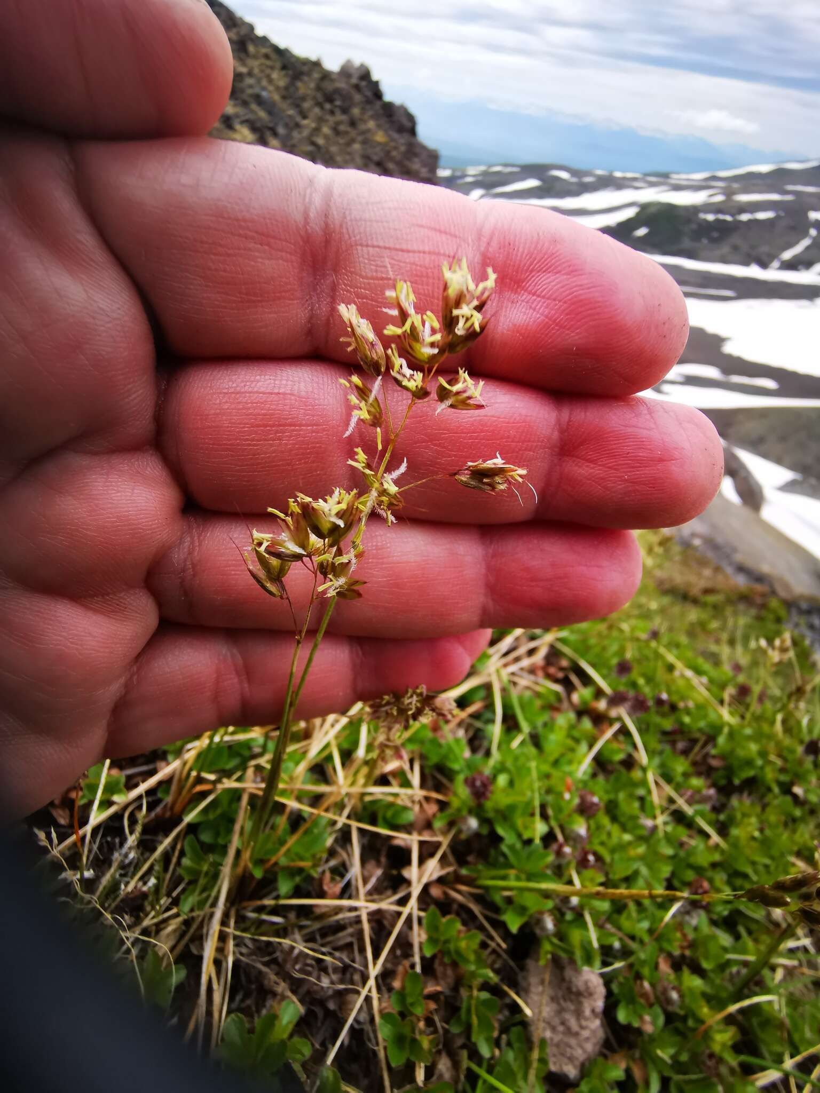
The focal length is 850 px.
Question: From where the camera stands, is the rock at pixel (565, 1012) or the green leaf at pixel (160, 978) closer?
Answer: the green leaf

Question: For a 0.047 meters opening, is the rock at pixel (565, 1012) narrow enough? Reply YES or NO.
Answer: YES

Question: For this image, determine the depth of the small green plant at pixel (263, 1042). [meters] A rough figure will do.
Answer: 0.25 meters

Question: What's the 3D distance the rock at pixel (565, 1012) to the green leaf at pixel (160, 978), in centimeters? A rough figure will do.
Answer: 14 centimeters

